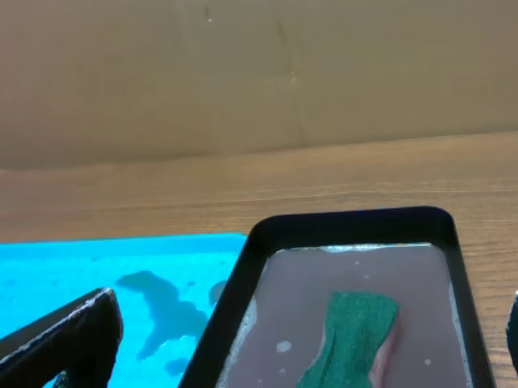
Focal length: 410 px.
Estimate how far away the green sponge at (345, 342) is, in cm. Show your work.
Physical size: about 3.7 cm
Opposite edges: (325, 335), (376, 354)
Size in the image = sqrt((376 - 325)^2 + (354 - 335)^2) = 54 px
Distance from the camera = focal length * physical size / size in the image = 410 * 3.7 / 54 = 28.1 cm
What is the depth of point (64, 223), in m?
0.56
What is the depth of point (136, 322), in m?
0.36
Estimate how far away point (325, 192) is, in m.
0.52
